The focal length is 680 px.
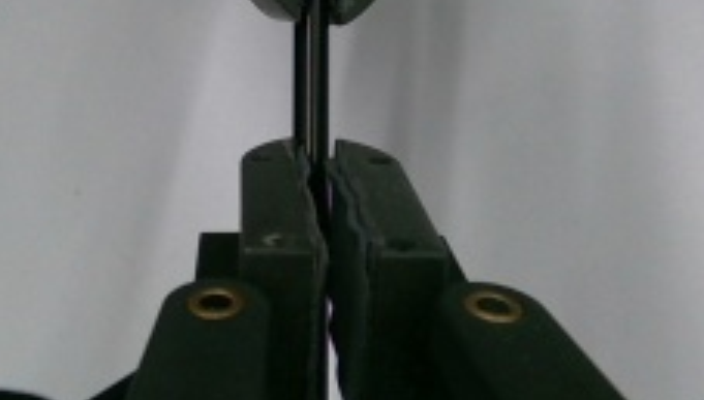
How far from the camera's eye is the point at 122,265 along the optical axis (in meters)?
0.17

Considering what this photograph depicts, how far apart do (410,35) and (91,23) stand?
0.10m

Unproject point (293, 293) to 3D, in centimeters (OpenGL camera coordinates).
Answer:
(-0.7, -1.0, -7.6)

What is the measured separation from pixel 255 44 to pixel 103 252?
7.9 cm

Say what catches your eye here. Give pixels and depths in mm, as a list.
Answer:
- stem (308, 91): 96 mm

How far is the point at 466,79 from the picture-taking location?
21.4 cm

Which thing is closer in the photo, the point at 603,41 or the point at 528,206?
the point at 528,206

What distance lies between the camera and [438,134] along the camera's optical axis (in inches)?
8.03

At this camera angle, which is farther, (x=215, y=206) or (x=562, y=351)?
(x=215, y=206)

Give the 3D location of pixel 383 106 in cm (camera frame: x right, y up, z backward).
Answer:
(0.9, 2.8, -20.4)

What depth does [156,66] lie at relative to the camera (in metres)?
0.20

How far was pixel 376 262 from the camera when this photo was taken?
2.89 inches

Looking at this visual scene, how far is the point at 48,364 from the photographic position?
15.9 cm

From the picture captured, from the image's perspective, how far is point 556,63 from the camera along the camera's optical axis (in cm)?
22.2

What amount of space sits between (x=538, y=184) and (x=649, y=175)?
34 mm

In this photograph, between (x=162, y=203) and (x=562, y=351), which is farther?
(x=162, y=203)

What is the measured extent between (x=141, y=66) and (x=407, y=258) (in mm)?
147

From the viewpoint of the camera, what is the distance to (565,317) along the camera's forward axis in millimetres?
189
